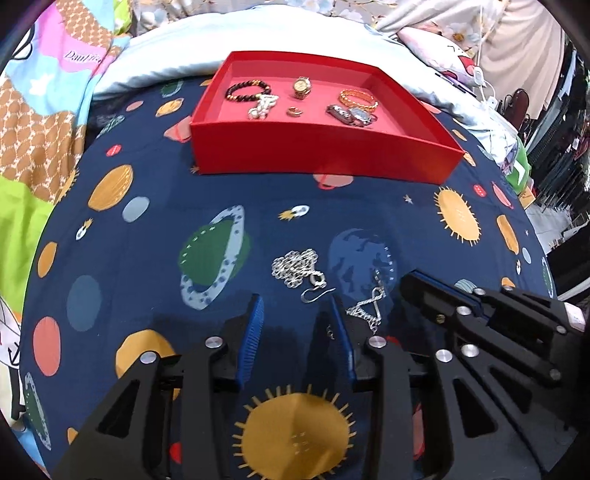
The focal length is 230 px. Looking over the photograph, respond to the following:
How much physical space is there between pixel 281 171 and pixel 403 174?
112 millimetres

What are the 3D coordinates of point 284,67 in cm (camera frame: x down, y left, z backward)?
(-26.3, 1.6, -27.4)

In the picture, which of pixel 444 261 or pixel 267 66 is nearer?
pixel 444 261

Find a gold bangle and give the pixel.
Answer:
(358, 98)

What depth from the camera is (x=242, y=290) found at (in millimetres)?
127

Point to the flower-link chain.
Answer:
(295, 264)

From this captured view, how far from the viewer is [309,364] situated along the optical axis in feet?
0.366

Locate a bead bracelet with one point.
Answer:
(247,91)

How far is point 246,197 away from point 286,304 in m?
0.081

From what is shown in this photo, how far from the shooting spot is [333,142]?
0.152 meters

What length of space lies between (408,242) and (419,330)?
68 mm

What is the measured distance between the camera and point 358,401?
0.102 metres

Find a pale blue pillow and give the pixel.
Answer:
(295, 33)

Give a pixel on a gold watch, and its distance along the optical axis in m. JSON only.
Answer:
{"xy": [302, 87], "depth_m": 0.240}

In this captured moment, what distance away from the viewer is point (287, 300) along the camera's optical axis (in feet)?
0.421

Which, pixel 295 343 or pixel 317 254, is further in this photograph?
pixel 317 254

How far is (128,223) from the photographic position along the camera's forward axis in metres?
0.136

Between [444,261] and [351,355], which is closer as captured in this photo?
[351,355]

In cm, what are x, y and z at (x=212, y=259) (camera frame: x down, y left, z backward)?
(1.2, 5.1, -13.3)

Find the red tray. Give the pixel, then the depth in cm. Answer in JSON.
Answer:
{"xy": [324, 147], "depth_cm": 15.6}

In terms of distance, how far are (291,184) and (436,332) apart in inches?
6.08

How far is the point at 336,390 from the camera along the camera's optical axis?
0.344 feet

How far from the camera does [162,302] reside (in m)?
0.115
